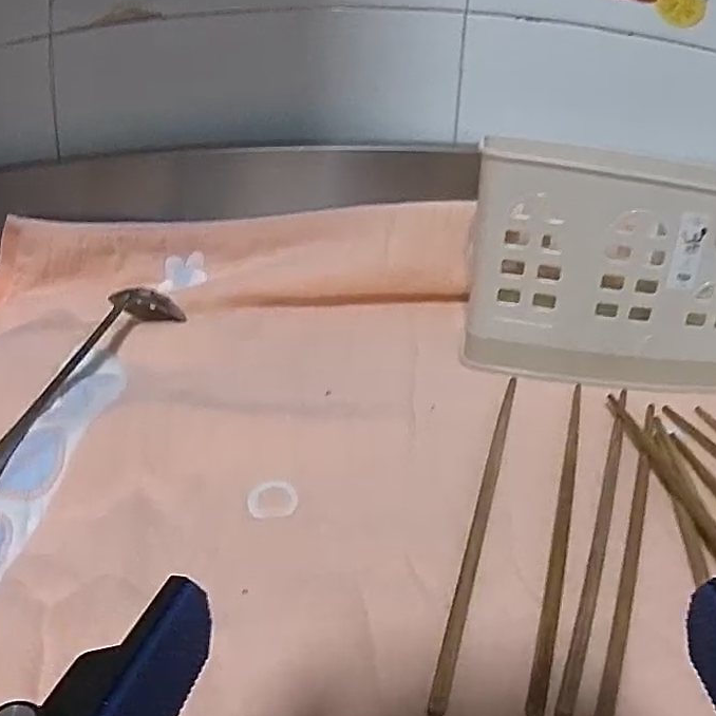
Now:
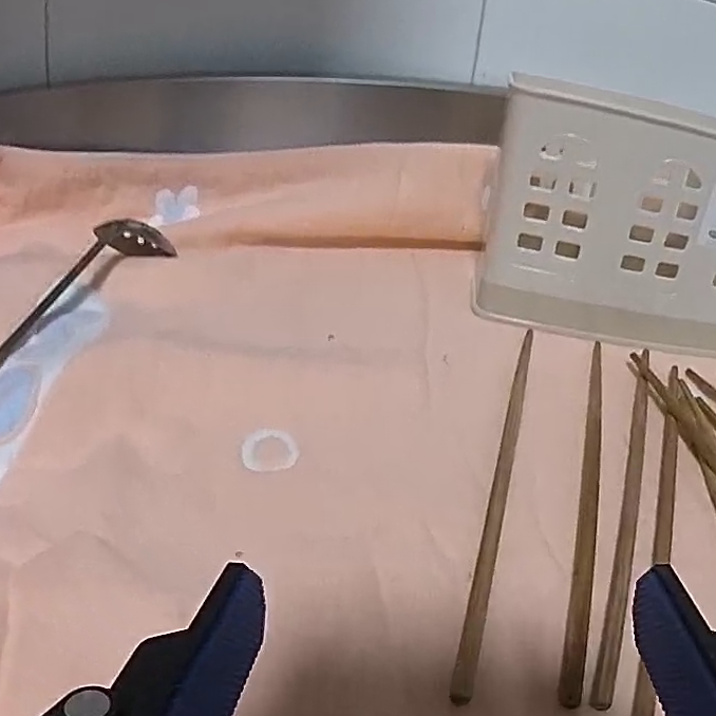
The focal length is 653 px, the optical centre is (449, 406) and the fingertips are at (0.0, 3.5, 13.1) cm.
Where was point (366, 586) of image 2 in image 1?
[356, 618]
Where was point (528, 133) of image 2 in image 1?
[500, 195]
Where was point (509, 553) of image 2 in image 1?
[485, 584]
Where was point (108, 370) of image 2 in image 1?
[126, 429]
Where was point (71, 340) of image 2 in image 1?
[92, 403]
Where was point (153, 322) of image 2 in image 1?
[166, 384]
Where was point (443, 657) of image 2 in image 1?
[422, 677]
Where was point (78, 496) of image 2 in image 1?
[102, 544]
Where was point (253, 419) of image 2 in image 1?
[258, 471]
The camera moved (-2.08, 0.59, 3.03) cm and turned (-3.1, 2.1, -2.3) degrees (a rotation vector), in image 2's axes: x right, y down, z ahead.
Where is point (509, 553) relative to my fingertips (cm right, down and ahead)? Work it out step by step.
Same point in image 1: (485, 584)
Lens distortion: small
Corrected for the turn = (485, 584) rotated by (3.1, -2.1, 2.3) degrees = (454, 547)
Disparity in x = 454 - 509 = -55 px
Pixels from centre = 454 - 449 = 5 px
Depth = (focal length · move right - pixels from centre · move ahead) / disparity = (653 · (-2.08) - 5 · 3.03) / (-55) = (-1358.24 - 15.15) / (-55) = -1373.39 / (-55) = 25.0 cm
Right of the camera ≈ 2.4 cm
Down from the camera ≈ 5.8 cm
Offset = (right, down, depth) - fingertips = (2.4, 5.8, 25.0) - (0.0, 3.5, 13.1) = (2.4, 2.3, 11.9) cm
Is that point where the fingertips would close? no
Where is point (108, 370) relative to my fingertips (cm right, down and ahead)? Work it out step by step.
Same point in image 1: (126, 429)
Lens distortion: too large to triangulate
Estimated depth ≈ 28.0 cm
Right of the camera ≈ -16.2 cm
Down from the camera ≈ -1.7 cm
Offset = (right, down, depth) - fingertips = (-16.2, -1.7, 28.0) - (0.0, 3.5, 13.1) = (-16.2, -5.2, 14.9) cm
Is that point where the fingertips would close? no
